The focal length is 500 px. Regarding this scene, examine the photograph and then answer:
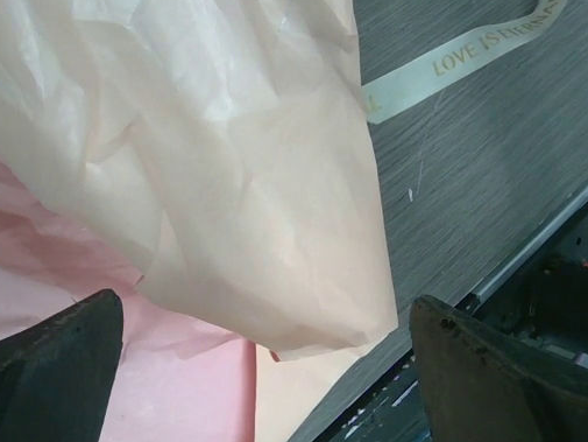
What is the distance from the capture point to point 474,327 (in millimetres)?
112

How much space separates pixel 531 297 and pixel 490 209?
8.2 cm

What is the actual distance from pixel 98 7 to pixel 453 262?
27.8cm

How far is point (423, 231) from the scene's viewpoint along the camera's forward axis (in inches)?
12.95

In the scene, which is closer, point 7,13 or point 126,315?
point 7,13

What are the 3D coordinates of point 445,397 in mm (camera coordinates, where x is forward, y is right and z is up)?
(119, 36, -42)

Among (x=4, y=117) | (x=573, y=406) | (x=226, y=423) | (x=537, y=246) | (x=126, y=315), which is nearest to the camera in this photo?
(x=573, y=406)

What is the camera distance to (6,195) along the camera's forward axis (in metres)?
0.197

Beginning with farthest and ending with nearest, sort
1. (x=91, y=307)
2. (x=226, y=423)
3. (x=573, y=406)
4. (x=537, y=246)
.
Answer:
(x=537, y=246) > (x=226, y=423) > (x=91, y=307) > (x=573, y=406)

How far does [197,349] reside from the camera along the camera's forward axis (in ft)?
0.835

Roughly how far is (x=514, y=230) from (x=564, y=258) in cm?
5.5

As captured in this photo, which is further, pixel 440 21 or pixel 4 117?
pixel 440 21

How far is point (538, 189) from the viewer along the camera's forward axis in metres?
0.389

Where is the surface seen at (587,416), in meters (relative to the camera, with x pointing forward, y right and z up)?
(0.066, 0.039, -0.026)

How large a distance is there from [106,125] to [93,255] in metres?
0.080

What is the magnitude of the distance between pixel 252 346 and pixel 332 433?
0.092 meters

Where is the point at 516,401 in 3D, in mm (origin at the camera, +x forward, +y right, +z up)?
(85, 37, -30)

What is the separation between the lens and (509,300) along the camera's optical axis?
0.380 metres

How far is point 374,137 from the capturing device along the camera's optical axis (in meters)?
0.294

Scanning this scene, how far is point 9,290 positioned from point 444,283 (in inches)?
10.44

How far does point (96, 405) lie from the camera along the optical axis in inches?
4.83

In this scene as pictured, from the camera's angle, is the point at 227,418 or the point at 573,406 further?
the point at 227,418

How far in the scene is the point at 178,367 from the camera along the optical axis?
25.0 centimetres
